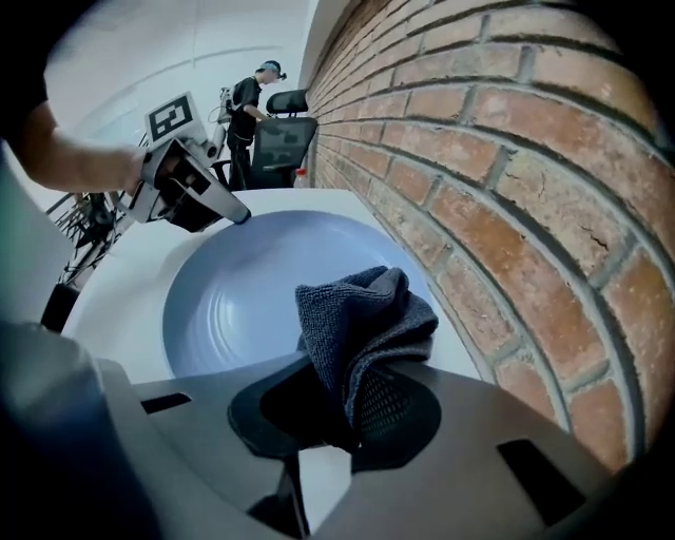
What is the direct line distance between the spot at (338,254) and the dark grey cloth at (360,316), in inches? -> approximately 5.4 in
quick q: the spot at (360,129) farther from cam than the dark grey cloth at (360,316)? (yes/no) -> yes
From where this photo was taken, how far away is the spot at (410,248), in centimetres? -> approximately 22.9 cm
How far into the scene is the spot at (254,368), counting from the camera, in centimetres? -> approximately 6.8 cm
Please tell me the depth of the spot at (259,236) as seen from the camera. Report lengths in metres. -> approximately 0.198 m
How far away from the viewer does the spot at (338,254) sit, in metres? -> approximately 0.213 m
